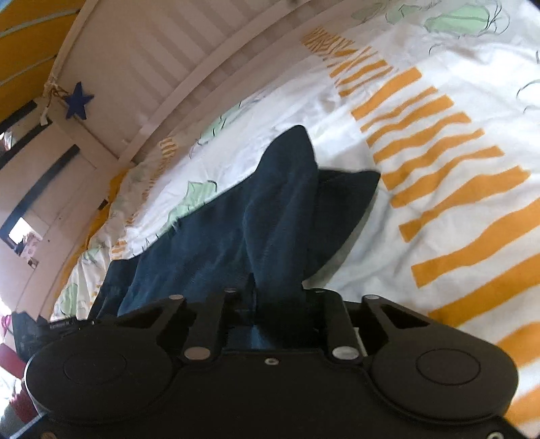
### Can you tell how far point (352, 223) is from the camera, in cm? A rough figure will do. Digits only.
15

### Estimate the distance that separates point (204, 150) and point (444, 119). (Unit: cm) A rough figure will do. Digits only.
53

### checking depth order, point (170, 85) or point (484, 230) nearer the camera?
point (484, 230)

### What's the z-distance of point (204, 150) from the camera, in cm? A rough figure will do. Digits only.
58

### Compute the depth of point (265, 240) in camera coordinates. (Unit: cm) A rough figure will do. Digits only.
14

